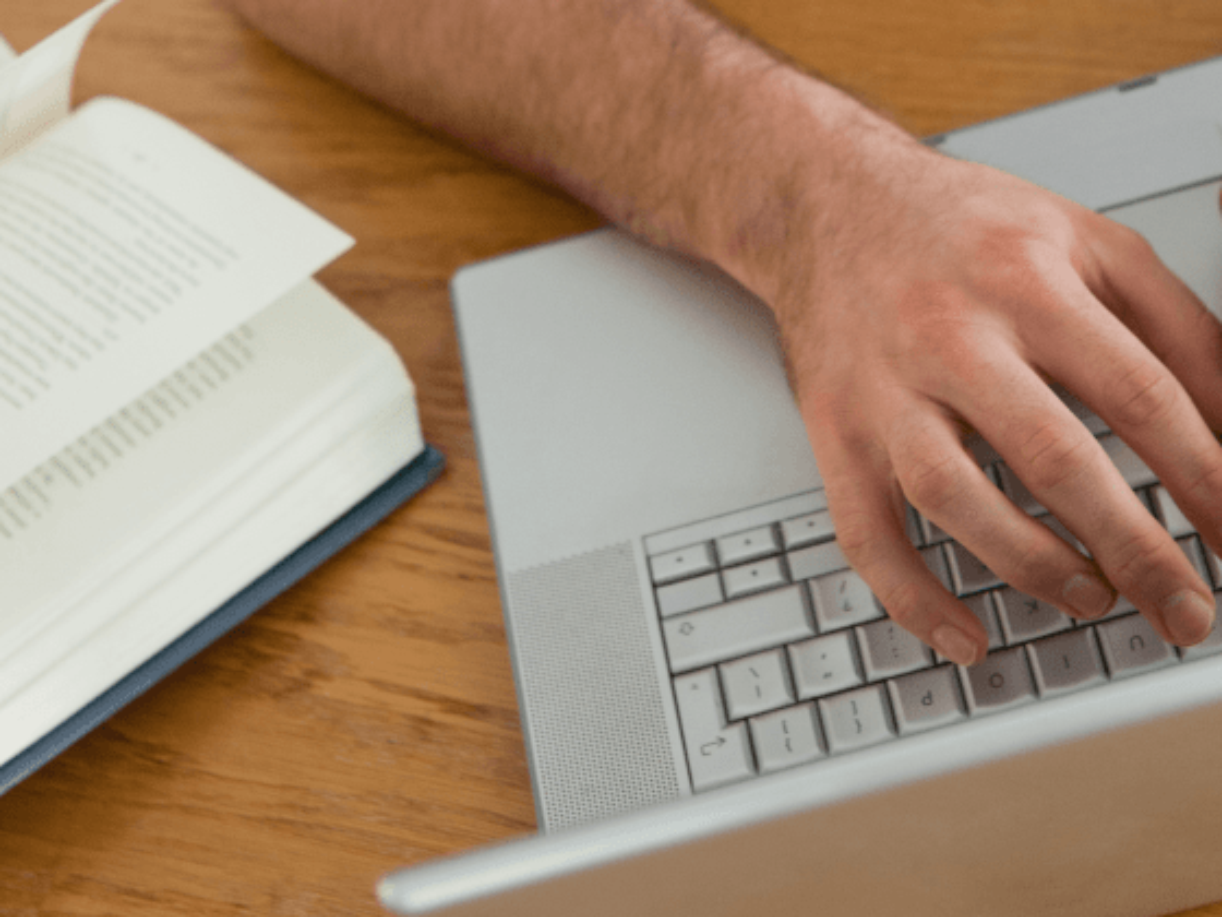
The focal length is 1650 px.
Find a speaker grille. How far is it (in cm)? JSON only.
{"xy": [590, 688], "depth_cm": 45.6}
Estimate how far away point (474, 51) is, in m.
0.579
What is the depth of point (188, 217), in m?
0.508
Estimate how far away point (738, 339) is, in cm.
50.9
